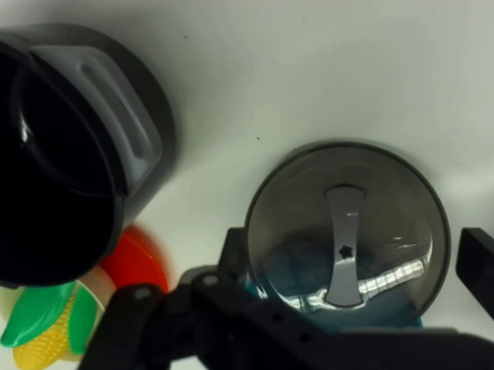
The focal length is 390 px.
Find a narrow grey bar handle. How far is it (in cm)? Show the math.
Location: (345, 230)
Endpoints: (344, 306), (345, 185)
Size in the image = sqrt((345 - 344)^2 + (306 - 185)^2) = 121 px
Actual size ≈ 7.2 cm
Distance = focal length * actual size / size in the image = 390 * 7.2 / 121 = 23.2 cm
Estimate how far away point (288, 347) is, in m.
0.083
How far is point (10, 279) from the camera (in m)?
0.184
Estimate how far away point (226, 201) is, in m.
0.242
